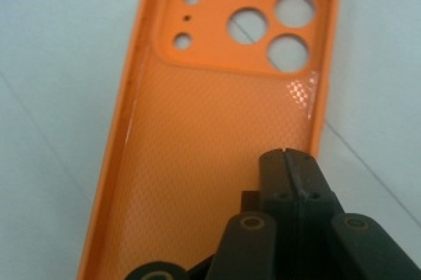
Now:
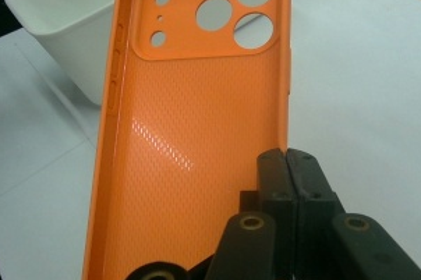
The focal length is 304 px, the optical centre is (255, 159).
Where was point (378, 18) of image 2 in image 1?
out of view
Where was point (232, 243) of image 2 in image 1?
on the gripper
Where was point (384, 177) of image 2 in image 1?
out of view
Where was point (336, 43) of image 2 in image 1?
out of view
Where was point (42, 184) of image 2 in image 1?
out of view
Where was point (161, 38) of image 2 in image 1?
moved
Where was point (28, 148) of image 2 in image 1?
out of view
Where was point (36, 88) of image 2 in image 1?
out of view
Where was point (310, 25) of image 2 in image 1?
out of view
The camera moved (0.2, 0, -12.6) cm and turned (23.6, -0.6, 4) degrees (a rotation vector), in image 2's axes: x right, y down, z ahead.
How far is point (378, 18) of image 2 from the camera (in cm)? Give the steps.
Same point in image 1: out of view, so can't triangulate
Depth by eye ≈ 34.9 cm
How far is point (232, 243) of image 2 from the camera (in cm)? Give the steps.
Same point in image 1: it moves with the camera, so can't triangulate
Depth by eye ≈ 5.9 cm
